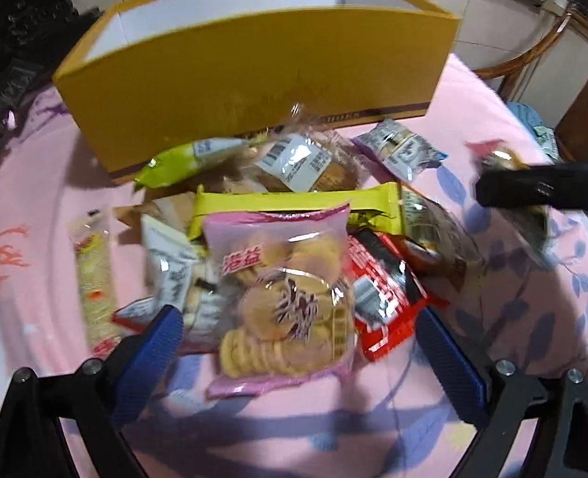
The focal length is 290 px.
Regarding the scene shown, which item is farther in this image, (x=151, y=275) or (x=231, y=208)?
(x=231, y=208)

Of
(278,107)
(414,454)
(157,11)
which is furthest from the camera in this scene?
(157,11)

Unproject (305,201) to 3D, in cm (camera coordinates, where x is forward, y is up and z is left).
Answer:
(16.3, 2.2, -0.7)

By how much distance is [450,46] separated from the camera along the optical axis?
189mm

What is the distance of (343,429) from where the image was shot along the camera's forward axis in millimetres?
143

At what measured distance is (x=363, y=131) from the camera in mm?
255

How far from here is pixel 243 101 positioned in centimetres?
19.7

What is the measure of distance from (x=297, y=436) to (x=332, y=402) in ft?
0.099

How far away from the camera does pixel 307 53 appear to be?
0.175 meters

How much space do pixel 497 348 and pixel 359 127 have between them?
22.8 centimetres

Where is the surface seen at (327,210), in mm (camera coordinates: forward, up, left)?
(159, 16, -19)

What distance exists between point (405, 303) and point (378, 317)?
0.019 m

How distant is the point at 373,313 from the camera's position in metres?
0.153

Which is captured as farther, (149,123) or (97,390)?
(149,123)

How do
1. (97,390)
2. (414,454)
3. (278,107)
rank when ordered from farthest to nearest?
1. (278,107)
2. (414,454)
3. (97,390)

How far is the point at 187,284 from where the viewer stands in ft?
0.433

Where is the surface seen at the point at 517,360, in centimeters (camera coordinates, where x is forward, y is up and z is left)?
(15.3, -9.4, -16.7)

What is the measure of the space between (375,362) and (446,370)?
8.7 cm

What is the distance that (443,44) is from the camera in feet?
0.610

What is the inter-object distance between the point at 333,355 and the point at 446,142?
0.235 meters

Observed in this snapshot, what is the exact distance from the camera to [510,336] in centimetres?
16.2

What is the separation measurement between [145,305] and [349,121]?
0.744 feet

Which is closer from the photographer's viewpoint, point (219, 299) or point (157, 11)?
point (219, 299)
